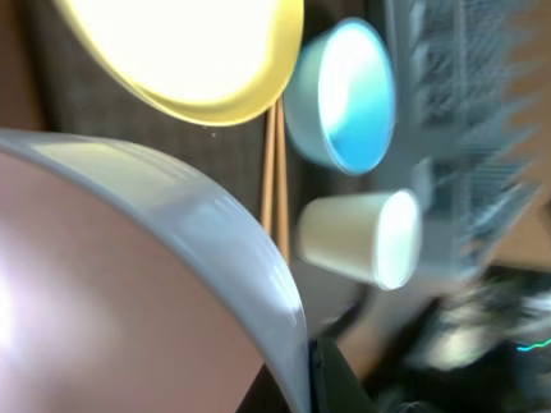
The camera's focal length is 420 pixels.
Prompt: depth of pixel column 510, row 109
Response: 74.9 centimetres.

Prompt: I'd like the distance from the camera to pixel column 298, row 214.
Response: 36.4 centimetres.

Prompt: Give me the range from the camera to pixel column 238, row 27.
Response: 29.4 centimetres.

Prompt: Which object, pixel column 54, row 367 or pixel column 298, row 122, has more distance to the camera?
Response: Pixel column 298, row 122.

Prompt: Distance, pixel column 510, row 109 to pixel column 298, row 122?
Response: 61.4 centimetres.

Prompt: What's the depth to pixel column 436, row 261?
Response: 43.7 centimetres.

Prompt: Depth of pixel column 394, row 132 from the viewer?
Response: 42.4 centimetres.

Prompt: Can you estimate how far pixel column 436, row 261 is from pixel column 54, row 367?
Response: 39.1 centimetres.

